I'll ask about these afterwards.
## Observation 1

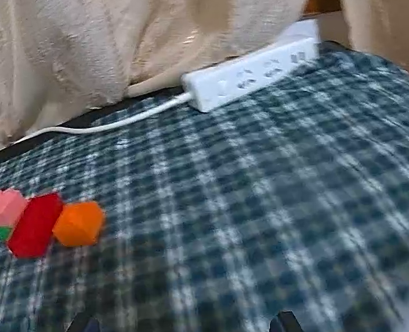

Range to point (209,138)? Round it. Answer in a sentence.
It's 36 cm away.

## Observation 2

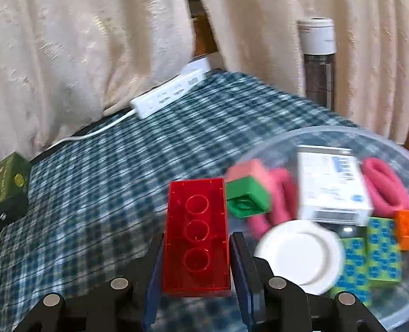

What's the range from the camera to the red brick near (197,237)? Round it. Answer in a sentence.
That's 12 cm.

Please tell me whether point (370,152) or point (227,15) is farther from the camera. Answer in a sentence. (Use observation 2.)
I'd go with point (227,15).

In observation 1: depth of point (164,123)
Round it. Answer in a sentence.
Its depth is about 42 cm.

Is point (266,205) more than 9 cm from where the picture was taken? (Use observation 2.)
Yes

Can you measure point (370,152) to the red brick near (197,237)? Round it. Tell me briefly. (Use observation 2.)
roughly 25 cm

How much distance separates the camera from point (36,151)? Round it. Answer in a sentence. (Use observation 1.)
It's about 47 cm away.

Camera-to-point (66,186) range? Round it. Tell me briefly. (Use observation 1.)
Looks like 36 cm.

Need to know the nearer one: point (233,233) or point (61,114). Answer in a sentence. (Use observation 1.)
It looks like point (233,233) is nearer.

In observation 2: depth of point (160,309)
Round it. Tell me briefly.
Roughly 17 cm.

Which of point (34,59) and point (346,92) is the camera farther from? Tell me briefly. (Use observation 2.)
point (346,92)

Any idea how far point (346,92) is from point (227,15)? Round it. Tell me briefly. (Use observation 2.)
About 54 cm, straight-line.

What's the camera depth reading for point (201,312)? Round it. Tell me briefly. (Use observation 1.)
Approximately 20 cm.

